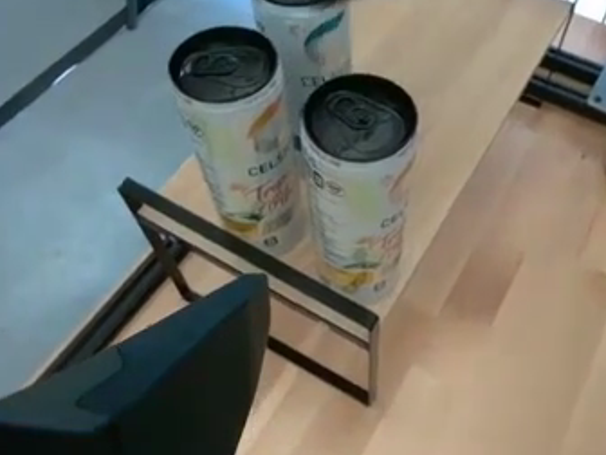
can u tell if the white can seen at (303, 26) is left or right of gripper
left
How far forward must the end effector still travel before its fingertips come level with the white can seen at (303, 26)?
240 mm
